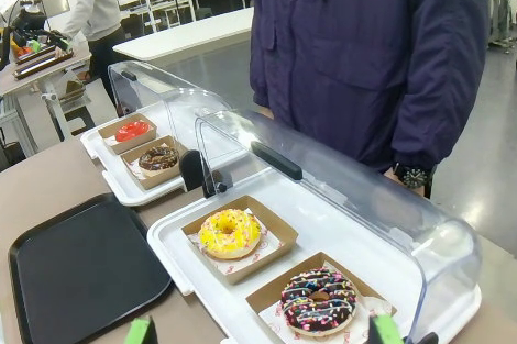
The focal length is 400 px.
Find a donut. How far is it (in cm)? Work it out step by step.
Location: (318, 299)
Opposite edges: (284, 312), (355, 292)
Size in pixels = √((355 - 284)² + (312 - 292)²) = 74 px
True size ≈ 8.9 cm
Depth = focal length · true size / size in pixels = 400 · 8.9 / 74 = 48.1 cm
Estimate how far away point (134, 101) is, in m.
1.08
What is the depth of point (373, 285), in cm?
51.0
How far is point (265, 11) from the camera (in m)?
0.69
